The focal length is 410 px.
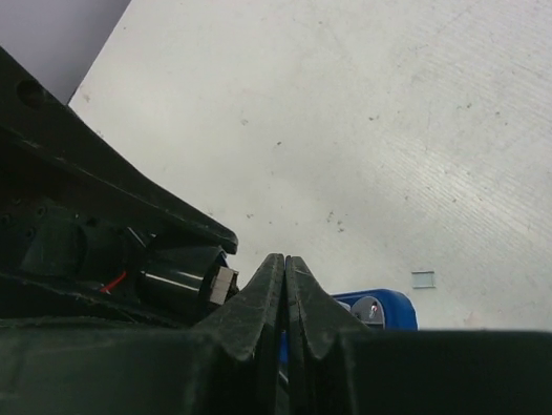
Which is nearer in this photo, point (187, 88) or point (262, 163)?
point (262, 163)

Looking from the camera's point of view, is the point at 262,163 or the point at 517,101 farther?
the point at 262,163

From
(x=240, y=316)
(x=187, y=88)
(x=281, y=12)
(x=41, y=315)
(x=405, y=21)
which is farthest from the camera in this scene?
(x=187, y=88)

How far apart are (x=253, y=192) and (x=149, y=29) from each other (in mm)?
290

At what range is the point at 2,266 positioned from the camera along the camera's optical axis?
0.366 feet

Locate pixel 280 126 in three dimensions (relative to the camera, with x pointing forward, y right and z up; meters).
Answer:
(0.432, 0.005, 0.084)

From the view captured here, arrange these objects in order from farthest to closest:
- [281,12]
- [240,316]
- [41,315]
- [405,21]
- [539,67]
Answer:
[281,12] > [405,21] > [539,67] > [41,315] > [240,316]

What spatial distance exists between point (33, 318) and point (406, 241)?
0.297 m

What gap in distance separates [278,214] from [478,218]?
0.183m

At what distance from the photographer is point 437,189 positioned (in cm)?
34.6

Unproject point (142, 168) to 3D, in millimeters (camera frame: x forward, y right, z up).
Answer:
(519, -166, 48)

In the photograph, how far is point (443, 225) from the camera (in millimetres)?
339

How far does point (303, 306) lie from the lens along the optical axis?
0.094 metres

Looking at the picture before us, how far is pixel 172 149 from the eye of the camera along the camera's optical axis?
0.499 metres

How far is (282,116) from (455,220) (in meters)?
0.202

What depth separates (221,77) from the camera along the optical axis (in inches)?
18.96

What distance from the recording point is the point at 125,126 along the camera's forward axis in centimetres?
54.6

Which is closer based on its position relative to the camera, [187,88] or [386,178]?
[386,178]

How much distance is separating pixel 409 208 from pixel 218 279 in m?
0.256

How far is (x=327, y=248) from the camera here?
0.384 meters

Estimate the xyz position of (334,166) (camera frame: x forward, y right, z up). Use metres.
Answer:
(0.395, 0.056, 0.039)

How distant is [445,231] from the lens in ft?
1.105

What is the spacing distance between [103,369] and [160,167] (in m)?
0.494
